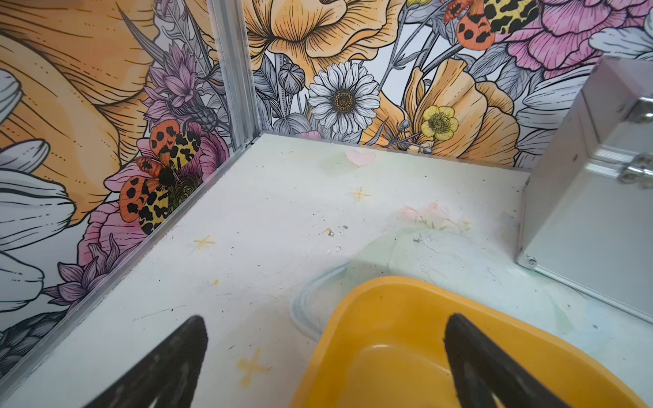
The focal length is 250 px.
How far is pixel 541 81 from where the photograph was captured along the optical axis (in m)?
0.341

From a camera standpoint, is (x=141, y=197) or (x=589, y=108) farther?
(x=141, y=197)

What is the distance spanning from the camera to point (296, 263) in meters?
0.254

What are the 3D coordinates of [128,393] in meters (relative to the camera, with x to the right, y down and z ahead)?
(-0.050, 0.045, 0.065)

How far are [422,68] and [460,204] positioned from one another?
0.203 metres

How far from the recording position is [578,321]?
0.216 m

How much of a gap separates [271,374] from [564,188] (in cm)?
27.1

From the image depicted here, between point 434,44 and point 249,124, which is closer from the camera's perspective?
point 434,44

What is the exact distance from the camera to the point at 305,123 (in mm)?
481

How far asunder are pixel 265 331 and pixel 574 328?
0.847 ft

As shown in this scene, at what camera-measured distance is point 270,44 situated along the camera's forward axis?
0.408 m

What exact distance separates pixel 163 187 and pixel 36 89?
16.0 cm

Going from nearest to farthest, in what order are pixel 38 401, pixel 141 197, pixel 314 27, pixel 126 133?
pixel 38 401 → pixel 126 133 → pixel 141 197 → pixel 314 27

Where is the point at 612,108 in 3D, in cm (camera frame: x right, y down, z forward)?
(21.3, -6.7, 17.9)

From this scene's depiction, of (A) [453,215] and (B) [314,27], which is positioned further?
(B) [314,27]

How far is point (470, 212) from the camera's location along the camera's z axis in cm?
31.2

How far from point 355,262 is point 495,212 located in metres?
0.201

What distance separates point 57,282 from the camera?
24.7 centimetres

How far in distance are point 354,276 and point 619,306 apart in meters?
0.233

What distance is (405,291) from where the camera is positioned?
0.167 m

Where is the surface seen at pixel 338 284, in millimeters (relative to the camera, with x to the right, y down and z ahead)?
(11, 71, 238)

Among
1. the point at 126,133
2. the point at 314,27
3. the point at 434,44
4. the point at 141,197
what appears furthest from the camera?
the point at 314,27

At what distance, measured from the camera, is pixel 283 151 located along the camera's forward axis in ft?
1.365
